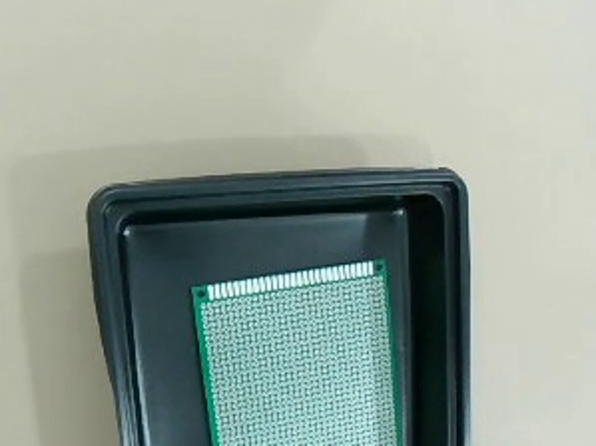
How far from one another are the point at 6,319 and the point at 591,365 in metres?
0.269

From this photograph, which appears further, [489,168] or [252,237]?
[489,168]

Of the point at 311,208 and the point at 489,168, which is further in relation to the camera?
the point at 489,168

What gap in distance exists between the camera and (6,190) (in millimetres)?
243

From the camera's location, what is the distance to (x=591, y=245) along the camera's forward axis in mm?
333

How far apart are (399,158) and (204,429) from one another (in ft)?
0.442

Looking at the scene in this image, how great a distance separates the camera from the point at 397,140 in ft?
0.971

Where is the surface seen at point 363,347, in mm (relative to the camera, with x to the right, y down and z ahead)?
(27, 50, 287)

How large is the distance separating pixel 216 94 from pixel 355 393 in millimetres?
131

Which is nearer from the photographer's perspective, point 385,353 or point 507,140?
point 385,353

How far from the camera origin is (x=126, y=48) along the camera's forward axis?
259 millimetres

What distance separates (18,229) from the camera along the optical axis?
244 millimetres

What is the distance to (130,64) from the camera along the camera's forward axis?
10.20 inches

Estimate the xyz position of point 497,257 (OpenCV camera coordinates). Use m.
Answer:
(0.089, 0.014, 0.313)

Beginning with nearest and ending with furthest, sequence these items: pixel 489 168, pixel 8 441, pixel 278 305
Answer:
pixel 8 441 → pixel 278 305 → pixel 489 168

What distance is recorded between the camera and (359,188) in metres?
0.255

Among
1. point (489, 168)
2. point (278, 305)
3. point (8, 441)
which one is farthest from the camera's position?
point (489, 168)

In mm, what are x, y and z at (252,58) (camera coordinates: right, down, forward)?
(-17, -64, 275)

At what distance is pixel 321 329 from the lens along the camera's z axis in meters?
0.281

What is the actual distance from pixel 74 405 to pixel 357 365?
11.3 centimetres

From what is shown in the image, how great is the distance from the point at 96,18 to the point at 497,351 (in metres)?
0.219

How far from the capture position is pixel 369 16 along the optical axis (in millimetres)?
293

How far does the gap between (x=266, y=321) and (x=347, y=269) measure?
0.128 feet
